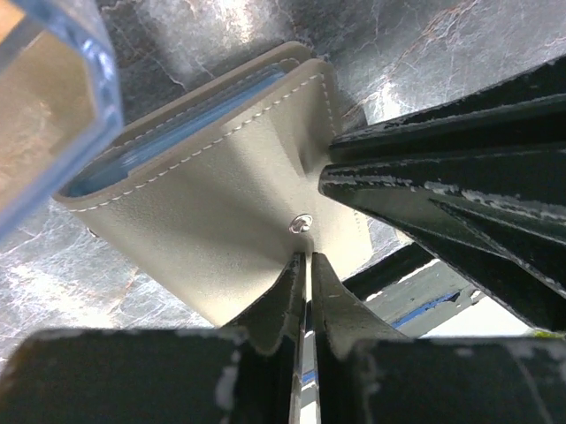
How much distance separates the camera from the card holder at (224,203)?
~11.3 cm
Can you tell how far the spot at (87,42) is from the camera?
~8.8 cm
Depth to the spot at (417,324), please.
~29.5 cm
Order the spot at (559,63) and the spot at (271,228) by distance to the camera: which is closest?
the spot at (559,63)
Does the spot at (220,303) lie farther from the camera than the spot at (444,163)? (yes/no)
yes
Depth reading at the spot at (71,97)?
~9.4 cm
Could you work out the distance between the card holder at (224,203) and the spot at (559,63)?
~8.8 cm
How far apart, point to point, are the spot at (87,42) and the spot at (271,228)?
~7.1 cm
